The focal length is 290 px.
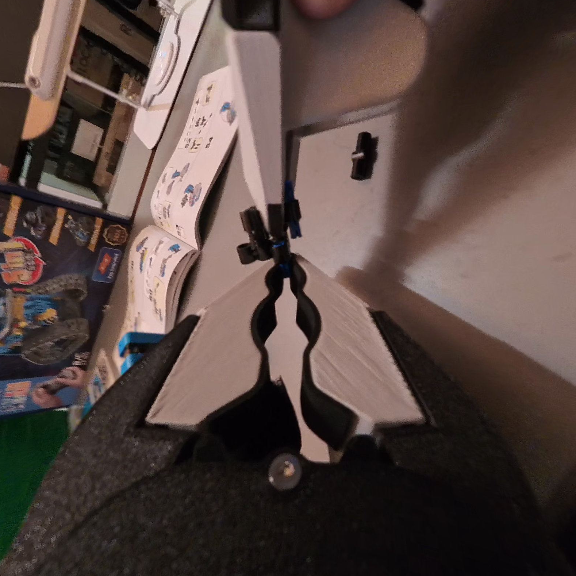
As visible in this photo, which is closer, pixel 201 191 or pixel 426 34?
pixel 426 34

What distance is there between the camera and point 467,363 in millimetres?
114

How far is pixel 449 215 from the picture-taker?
4.96 inches

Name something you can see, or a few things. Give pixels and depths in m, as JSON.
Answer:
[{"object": "open instruction booklet", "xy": [182, 189], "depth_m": 0.298}, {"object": "blue toy box", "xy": [15, 295], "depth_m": 0.374}, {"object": "grey table", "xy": [489, 272], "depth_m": 0.113}]

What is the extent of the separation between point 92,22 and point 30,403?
3.572 metres

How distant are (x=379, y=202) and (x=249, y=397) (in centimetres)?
12.2

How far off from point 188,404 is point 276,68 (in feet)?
0.301

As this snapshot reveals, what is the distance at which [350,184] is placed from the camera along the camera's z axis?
0.544 ft

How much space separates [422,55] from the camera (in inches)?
3.32

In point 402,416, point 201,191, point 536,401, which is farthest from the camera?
point 201,191

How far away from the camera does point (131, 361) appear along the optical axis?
0.165 metres

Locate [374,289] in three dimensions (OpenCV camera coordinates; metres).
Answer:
(0.043, 0.001, 0.146)

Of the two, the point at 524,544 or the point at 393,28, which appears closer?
the point at 524,544

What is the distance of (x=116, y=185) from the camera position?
54.6 centimetres

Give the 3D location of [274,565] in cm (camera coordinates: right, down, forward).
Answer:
(-0.2, 3.9, 4.2)

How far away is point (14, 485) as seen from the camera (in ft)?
1.238

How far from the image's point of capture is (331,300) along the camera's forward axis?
10.0cm

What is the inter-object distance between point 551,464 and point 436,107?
0.148m
